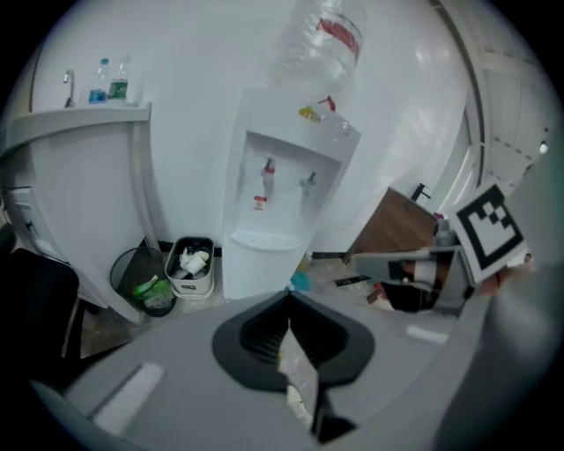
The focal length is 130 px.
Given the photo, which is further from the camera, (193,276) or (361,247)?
(361,247)

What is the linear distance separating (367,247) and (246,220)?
938 mm

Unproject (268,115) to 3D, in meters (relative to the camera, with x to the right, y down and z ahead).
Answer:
(-0.031, -0.220, 0.222)

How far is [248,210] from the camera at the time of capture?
37.1 cm

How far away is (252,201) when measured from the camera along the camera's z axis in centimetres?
35.6

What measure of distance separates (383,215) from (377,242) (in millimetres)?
202

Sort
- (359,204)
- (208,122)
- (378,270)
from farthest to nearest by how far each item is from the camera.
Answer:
1. (359,204)
2. (208,122)
3. (378,270)

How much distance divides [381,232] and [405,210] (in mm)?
229

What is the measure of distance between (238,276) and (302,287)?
0.431 metres

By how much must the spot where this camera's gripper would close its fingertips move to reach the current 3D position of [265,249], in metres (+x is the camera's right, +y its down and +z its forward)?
(-0.063, 0.022, 0.291)

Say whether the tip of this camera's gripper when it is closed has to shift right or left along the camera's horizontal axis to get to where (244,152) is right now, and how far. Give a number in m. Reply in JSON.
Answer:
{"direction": "left", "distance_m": 0.094}

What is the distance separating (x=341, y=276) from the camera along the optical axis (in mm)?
966

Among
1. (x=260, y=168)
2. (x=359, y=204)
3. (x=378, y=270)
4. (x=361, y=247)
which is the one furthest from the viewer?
(x=361, y=247)

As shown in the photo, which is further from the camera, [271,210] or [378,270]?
[271,210]

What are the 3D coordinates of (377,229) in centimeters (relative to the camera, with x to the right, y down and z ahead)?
(68.5, 3.1, 85.4)

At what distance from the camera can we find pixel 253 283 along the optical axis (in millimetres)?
567

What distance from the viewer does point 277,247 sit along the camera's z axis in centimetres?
40.6

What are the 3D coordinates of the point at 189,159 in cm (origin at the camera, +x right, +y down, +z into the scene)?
(-36.7, -25.7, 42.7)

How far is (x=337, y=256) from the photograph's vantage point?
1.108 metres

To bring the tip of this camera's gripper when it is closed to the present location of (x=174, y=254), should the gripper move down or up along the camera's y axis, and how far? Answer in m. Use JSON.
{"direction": "down", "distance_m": 0.081}

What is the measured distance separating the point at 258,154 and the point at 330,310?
313 mm

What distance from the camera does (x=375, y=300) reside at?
803 millimetres

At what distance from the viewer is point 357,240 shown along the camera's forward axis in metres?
1.001

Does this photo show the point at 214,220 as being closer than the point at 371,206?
Yes

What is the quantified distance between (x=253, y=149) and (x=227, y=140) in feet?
0.823

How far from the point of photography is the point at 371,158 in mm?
616

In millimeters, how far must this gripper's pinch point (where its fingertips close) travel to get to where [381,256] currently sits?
96
